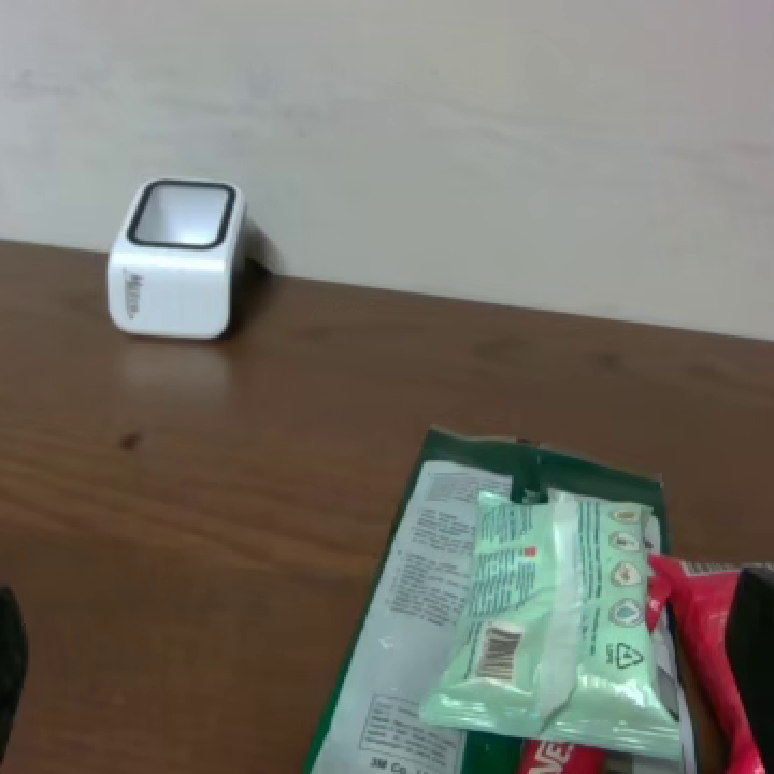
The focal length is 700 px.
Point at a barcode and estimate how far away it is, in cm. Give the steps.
Location: (502, 637)
Edges: (495, 678), (504, 627)
Apparent span = sqrt((504 - 495)^2 + (678 - 627)^2) = 52 px
Real span: about 2.0 cm
Distance from the camera = focal length * real span / apparent span = 700 * 2.0 / 52 = 26.9 cm
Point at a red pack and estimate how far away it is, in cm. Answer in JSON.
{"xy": [701, 581], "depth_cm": 30.5}
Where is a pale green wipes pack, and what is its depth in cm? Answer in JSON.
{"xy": [549, 678], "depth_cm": 24.5}
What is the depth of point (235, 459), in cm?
40.2
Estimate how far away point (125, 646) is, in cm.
28.8
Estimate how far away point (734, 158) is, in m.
0.525
